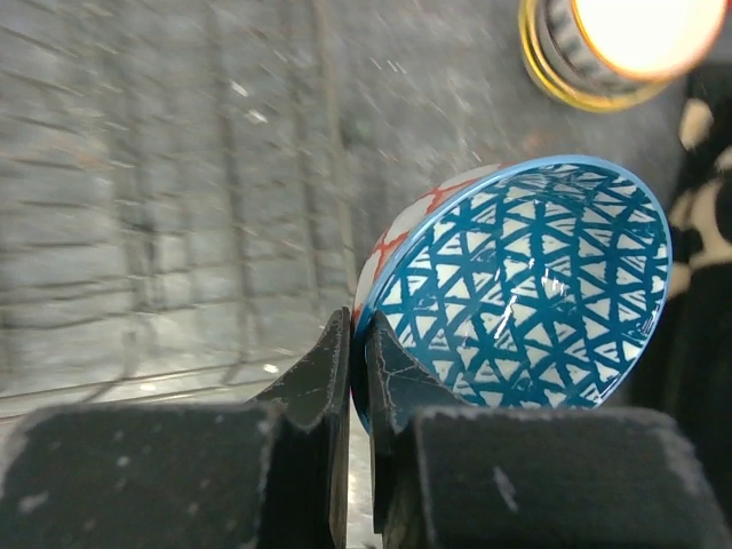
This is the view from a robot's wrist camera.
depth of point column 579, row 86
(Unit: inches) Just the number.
12.2
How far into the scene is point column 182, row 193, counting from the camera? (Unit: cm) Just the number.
34.9
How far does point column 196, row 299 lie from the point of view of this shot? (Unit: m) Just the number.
0.354
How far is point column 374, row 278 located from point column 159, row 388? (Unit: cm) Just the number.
29.4
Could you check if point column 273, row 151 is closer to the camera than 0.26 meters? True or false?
false
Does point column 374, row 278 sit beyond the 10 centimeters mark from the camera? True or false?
true
